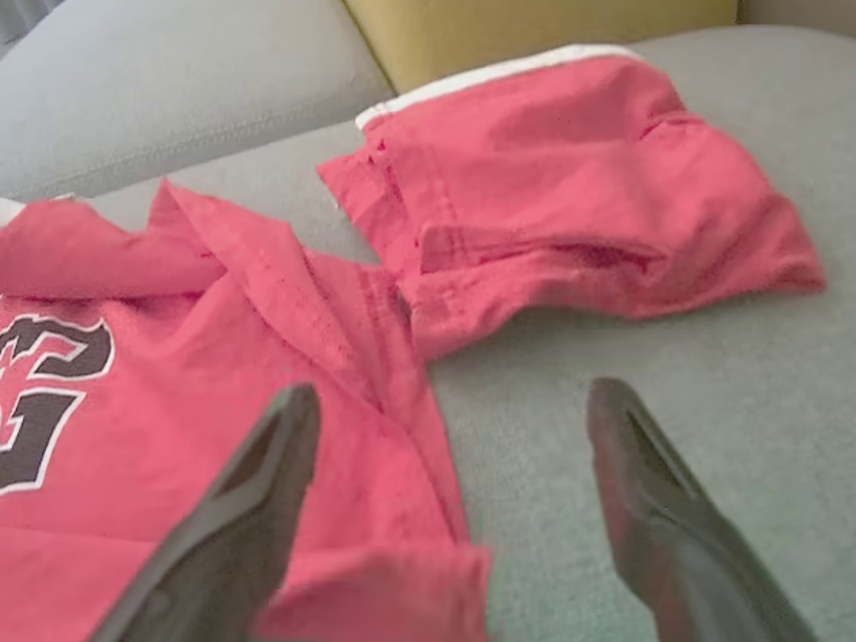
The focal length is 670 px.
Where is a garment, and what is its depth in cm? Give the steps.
Position in the image: (541, 189)
Edges: (357, 227), (752, 158)
Size in pixels = sqrt((752 - 357)^2 + (227 - 158)^2) = 401 px
Actual size ≈ 15.7 cm
Distance = focal length * actual size / size in pixels = 670 * 15.7 / 401 = 26.2 cm
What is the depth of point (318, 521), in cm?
19.8
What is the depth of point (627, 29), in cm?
57.4
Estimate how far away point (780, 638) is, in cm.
6.5
